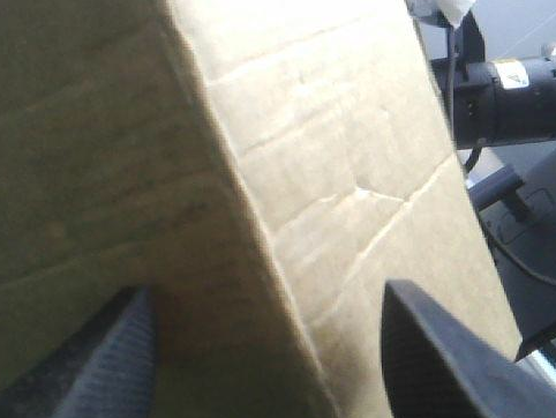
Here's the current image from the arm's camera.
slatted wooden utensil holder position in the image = Not found
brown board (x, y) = (278, 111)
